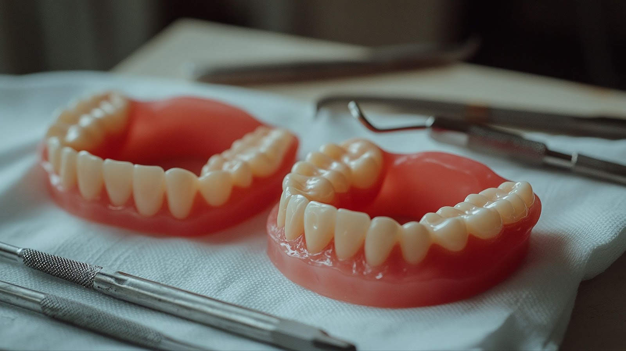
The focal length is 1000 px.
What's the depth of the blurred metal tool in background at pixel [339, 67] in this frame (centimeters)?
48.8
